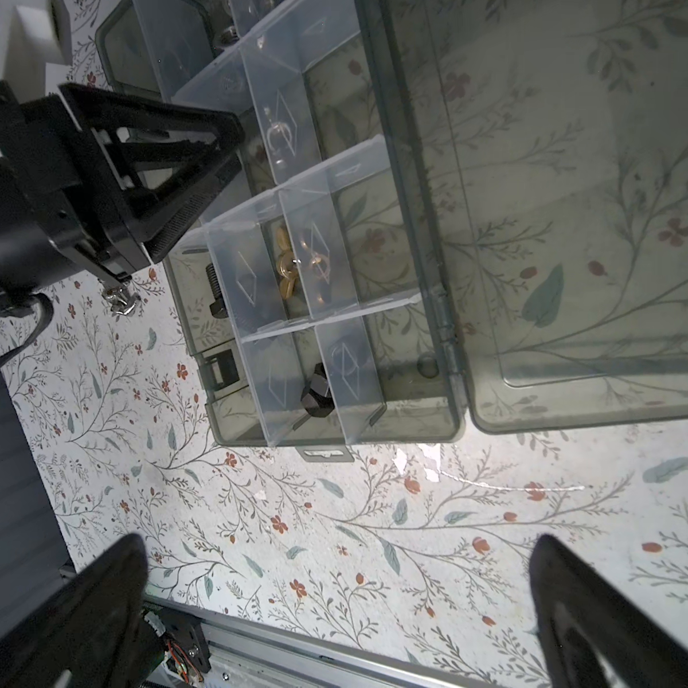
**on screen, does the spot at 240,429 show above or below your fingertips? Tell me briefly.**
The spot at 240,429 appears above the fingertips in the picture.

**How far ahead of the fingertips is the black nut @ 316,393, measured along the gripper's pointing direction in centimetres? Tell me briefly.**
17.1 cm more.

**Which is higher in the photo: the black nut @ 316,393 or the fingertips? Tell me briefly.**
In the photo, the black nut @ 316,393 appears higher than the fingertips.

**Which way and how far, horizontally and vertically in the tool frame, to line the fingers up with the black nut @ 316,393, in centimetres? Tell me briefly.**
The gripper should go 1.4 cm left and 7.4 cm down.

